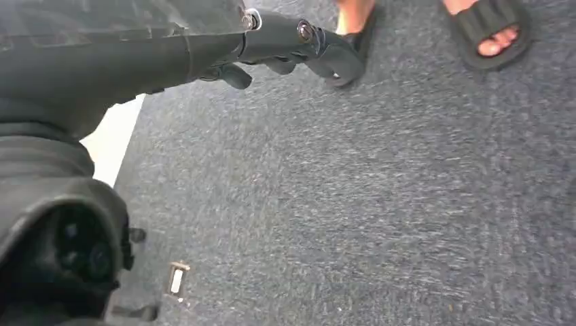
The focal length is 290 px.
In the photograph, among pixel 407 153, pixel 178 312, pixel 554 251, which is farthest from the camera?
pixel 178 312

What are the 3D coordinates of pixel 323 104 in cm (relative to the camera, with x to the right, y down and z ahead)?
(8.9, -17.3, 84.0)

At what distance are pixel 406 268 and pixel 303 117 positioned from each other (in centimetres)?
49.8

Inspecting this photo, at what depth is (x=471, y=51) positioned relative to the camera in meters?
0.581

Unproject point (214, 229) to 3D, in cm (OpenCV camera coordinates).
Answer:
(-26.6, 22.4, 99.4)

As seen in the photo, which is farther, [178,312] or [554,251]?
[178,312]

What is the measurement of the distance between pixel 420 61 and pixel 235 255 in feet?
2.441

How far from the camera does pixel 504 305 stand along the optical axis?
1.520 ft

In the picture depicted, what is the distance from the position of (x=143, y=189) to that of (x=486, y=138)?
1.436 metres

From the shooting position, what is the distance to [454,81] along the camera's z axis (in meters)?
0.619

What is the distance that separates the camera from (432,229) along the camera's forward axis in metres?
0.565

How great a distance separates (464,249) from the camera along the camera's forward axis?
0.519 meters

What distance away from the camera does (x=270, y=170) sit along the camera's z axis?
0.905m

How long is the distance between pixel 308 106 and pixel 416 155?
364mm

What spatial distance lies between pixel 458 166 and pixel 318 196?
1.087ft

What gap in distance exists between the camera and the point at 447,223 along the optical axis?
21.63 inches

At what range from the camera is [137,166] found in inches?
61.98

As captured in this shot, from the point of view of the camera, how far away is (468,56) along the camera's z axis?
1.927 ft

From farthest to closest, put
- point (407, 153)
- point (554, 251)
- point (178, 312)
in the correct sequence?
point (178, 312), point (407, 153), point (554, 251)

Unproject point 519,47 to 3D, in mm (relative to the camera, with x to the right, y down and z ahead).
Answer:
(424, -217, 536)

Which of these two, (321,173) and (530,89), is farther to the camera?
(321,173)

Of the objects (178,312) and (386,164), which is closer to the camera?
(386,164)

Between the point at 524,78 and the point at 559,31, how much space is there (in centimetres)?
9.8
